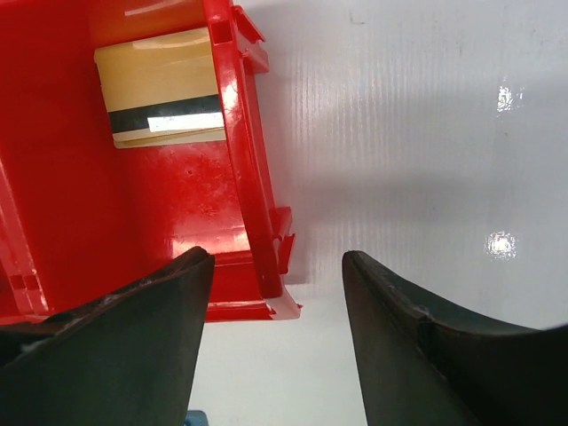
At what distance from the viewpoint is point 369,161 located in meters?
0.205

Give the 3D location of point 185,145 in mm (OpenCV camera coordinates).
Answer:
(-59, -40, 215)

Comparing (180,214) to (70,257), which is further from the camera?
(180,214)

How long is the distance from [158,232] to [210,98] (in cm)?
9.6

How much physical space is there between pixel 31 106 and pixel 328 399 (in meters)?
0.256

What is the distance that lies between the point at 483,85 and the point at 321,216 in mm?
115

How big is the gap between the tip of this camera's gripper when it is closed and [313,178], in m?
0.076

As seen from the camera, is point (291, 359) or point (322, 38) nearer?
point (322, 38)

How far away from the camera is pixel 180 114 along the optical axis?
0.657ft

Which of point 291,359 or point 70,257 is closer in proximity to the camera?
point 70,257

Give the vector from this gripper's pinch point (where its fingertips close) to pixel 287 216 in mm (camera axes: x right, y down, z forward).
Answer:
(6, -15, 62)

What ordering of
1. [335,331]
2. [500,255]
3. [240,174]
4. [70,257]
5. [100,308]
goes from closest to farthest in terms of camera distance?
[100,308] < [240,174] < [70,257] < [500,255] < [335,331]

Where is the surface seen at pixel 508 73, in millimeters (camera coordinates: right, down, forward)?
(121, -73, 184)

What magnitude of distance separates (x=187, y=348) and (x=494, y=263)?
18.7 centimetres

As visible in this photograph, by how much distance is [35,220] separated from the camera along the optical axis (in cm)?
16.6

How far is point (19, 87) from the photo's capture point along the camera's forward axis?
16.2cm

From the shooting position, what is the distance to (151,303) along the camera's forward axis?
82 mm

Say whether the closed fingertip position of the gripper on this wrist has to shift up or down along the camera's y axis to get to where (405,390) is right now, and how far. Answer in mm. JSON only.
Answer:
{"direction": "down", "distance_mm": 19}

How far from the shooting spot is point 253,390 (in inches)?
10.05

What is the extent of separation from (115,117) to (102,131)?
1.2 cm

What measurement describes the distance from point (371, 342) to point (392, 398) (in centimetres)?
1.9

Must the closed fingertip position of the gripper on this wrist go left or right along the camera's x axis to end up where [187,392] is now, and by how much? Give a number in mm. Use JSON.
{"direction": "left", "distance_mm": 28}

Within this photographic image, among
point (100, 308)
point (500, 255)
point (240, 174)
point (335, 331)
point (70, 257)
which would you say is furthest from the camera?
point (335, 331)

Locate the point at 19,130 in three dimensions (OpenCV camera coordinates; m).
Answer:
(-0.123, -0.038, 0.162)

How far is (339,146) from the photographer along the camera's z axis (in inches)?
8.08

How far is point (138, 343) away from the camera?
7.2 cm

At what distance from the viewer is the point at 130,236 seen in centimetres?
22.7
